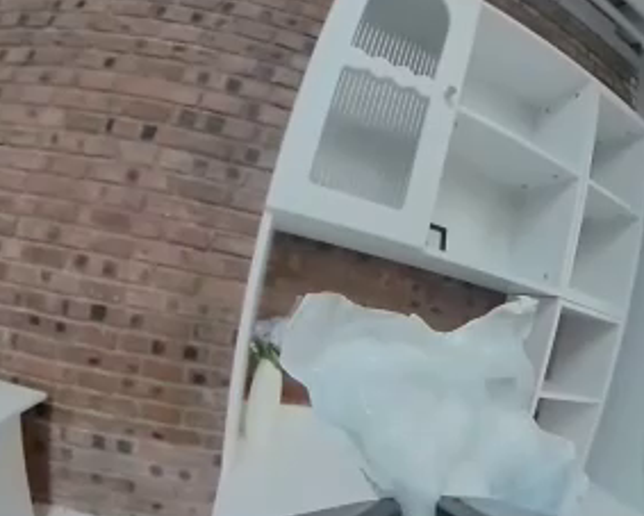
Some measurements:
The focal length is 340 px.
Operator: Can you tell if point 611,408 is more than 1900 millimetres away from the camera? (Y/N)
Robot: N
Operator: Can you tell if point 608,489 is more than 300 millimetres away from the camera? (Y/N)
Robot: Y
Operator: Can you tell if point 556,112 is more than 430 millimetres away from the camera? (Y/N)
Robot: Y
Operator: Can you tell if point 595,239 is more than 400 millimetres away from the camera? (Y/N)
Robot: Y
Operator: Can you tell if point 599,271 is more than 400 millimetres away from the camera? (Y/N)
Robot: Y
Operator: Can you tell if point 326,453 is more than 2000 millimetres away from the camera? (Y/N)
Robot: N
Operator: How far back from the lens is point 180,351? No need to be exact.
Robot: 856 millimetres
